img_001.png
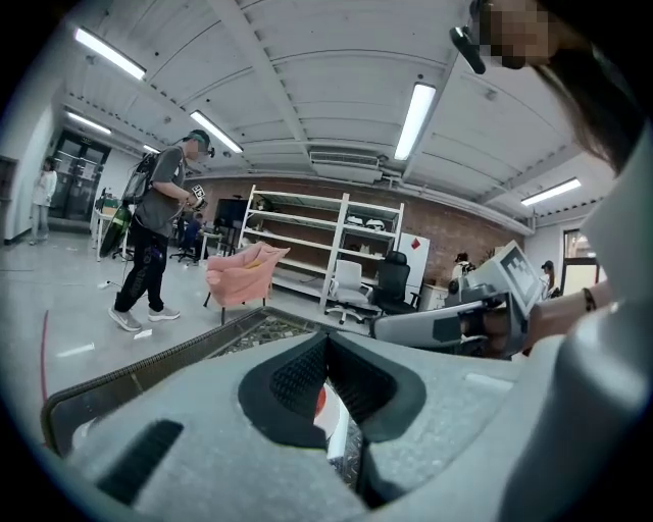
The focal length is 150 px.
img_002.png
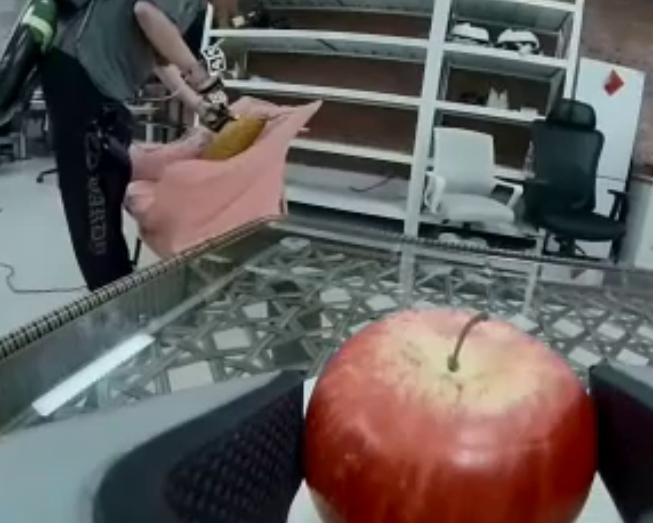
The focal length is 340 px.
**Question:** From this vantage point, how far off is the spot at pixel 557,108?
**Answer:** 1.78 metres.

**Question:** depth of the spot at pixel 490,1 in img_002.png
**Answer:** 1.88 metres.

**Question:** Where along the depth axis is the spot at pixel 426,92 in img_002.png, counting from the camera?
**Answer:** 2.25 metres.

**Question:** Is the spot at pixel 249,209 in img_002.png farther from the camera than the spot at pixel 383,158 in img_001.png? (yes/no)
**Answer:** No.

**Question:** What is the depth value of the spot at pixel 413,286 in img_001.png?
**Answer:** 2.46 metres.

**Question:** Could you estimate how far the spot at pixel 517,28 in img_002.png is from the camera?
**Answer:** 2.23 metres.

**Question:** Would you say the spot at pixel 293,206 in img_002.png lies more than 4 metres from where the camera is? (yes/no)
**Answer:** No.

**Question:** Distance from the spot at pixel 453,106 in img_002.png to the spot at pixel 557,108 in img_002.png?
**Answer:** 0.77 metres.

